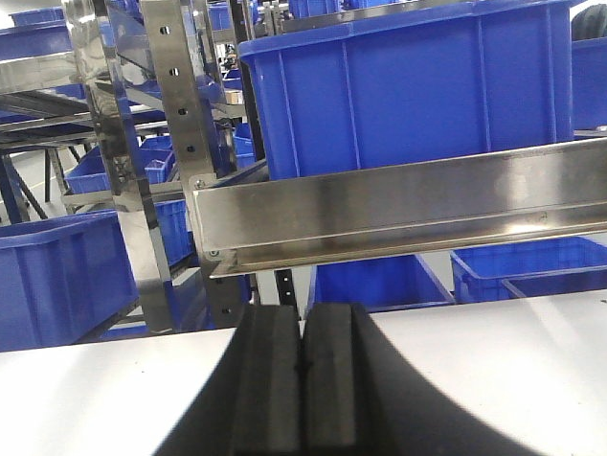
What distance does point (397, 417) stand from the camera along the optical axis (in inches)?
2.74

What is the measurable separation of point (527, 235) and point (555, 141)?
4.19 inches

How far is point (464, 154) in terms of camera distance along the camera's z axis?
50.8cm

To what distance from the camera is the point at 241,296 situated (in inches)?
27.91

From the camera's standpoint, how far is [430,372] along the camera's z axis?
45.0 cm

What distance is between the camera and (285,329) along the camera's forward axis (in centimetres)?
10.2

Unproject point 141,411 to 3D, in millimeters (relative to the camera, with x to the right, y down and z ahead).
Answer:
(-153, 172, 454)

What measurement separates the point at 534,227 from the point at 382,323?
8.06 inches

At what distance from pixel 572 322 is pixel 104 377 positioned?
493 mm

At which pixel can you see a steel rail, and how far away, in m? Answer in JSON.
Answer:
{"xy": [398, 203], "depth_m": 0.511}

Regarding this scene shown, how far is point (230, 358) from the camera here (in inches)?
3.61

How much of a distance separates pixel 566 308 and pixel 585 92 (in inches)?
25.19

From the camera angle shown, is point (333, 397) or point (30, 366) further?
point (30, 366)

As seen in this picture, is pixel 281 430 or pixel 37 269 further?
pixel 37 269

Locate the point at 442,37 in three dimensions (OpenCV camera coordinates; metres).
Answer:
(0.142, -0.194, 0.480)

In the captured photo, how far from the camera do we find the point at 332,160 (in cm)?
51.6

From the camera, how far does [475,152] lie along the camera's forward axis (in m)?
0.508

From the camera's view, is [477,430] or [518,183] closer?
[477,430]
